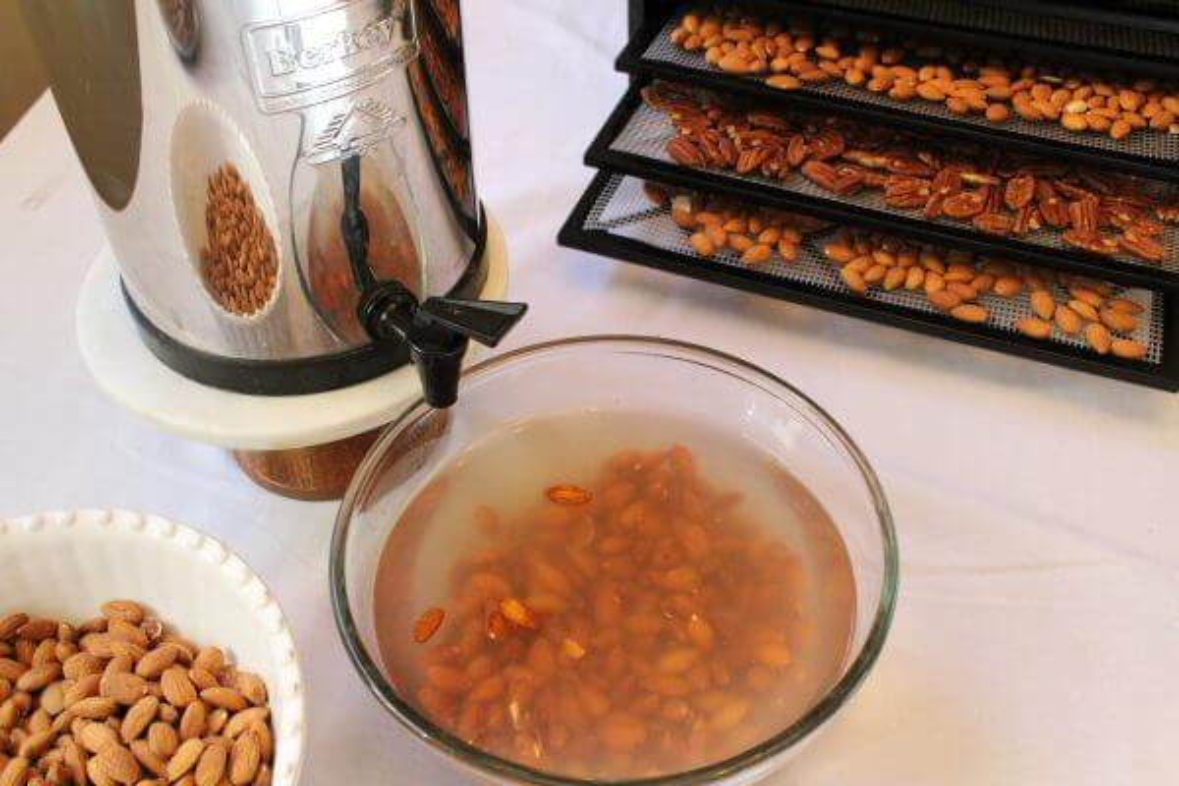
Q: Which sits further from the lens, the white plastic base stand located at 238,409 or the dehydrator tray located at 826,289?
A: The dehydrator tray.
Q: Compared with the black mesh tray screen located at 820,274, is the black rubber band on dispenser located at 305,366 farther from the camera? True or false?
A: False.
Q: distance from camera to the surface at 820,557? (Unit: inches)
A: 36.2 in.
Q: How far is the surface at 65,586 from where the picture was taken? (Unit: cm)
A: 91.8 cm.
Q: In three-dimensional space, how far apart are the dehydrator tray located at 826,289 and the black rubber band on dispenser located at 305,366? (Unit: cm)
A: 34.3 cm.
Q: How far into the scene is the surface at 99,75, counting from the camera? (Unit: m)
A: 0.863 m.
